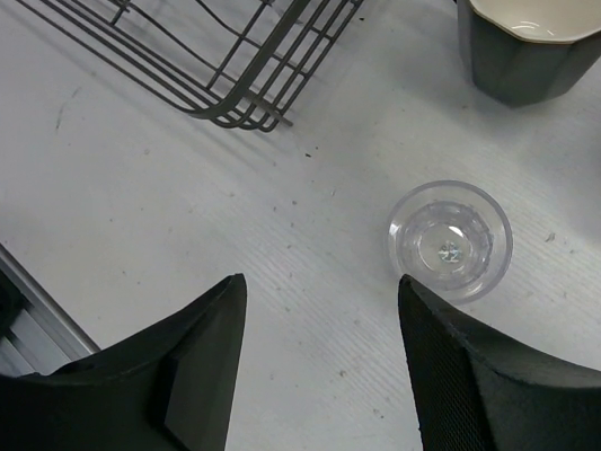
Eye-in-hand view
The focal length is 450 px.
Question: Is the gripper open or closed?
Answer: Open

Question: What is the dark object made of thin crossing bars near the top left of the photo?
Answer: A wire rack or basket

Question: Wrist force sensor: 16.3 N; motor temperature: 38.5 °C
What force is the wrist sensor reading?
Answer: 16.3 N

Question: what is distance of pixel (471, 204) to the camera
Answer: approx. 28.3 cm

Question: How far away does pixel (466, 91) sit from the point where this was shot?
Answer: approx. 29.1 cm

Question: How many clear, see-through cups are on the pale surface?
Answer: There is one clear cup.

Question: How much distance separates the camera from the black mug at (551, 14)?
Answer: approx. 18.9 cm

